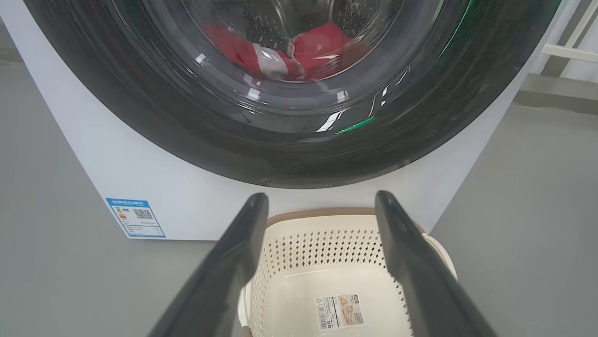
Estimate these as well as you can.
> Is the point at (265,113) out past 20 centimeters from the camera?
yep
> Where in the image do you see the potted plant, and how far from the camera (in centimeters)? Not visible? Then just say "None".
None
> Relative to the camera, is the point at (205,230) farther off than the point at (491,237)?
nope
